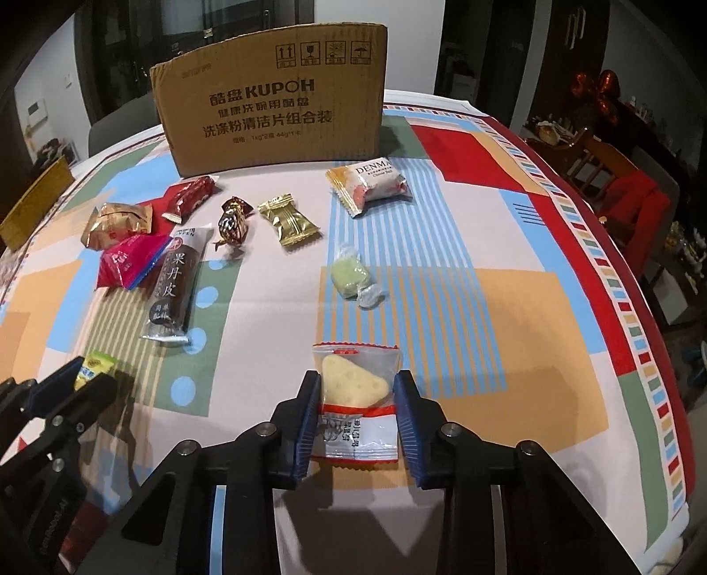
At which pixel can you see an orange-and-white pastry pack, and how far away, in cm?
(369, 183), 19.0 cm

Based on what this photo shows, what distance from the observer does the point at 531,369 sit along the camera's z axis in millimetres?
133

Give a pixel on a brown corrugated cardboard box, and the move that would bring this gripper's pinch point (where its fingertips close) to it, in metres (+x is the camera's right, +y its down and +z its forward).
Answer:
[270, 106], offset (-0.082, -0.220, 0.065)

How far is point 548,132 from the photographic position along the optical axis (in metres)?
1.384

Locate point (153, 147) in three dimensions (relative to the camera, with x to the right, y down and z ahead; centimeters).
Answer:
(-39.9, -30.6, 35.3)

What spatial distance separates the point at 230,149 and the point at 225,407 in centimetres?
24.9

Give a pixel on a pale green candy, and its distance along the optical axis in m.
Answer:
(351, 276), 0.155 m

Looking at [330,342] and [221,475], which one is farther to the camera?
[330,342]

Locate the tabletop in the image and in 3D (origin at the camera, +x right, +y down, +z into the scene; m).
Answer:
(508, 274), at (0.108, -0.022, 0.173)

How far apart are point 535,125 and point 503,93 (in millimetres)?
816

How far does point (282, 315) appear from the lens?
5.91 inches

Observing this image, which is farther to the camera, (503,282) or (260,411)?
(503,282)

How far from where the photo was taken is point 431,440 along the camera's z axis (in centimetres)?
7.4

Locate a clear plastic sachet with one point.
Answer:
(356,398)

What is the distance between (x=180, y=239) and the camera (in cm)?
16.2

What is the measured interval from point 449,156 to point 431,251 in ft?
0.579

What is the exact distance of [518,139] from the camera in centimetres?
36.1

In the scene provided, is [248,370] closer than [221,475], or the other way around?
[221,475]

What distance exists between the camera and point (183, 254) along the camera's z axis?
0.157 m

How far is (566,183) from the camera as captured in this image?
0.273m

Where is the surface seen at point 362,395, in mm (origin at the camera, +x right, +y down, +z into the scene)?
(2, 40, 115)

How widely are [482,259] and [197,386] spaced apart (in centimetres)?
19.9
